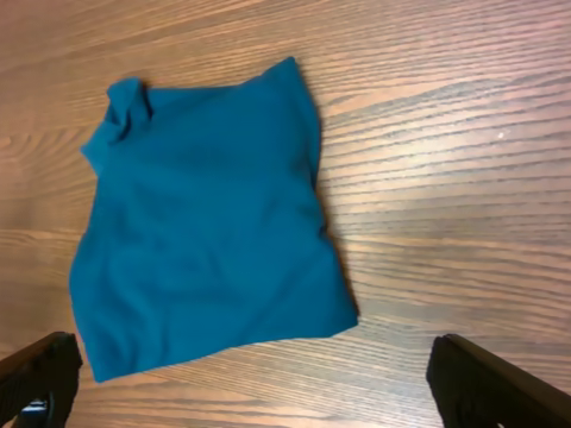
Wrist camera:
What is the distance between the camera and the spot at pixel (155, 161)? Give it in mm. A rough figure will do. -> 340 mm
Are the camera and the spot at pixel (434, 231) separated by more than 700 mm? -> no
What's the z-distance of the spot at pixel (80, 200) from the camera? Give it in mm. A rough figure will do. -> 442 mm
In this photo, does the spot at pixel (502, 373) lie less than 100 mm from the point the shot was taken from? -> yes
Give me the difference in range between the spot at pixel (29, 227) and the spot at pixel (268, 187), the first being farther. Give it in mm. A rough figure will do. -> 177 mm
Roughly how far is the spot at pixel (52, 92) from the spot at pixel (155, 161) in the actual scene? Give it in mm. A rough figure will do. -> 223 mm
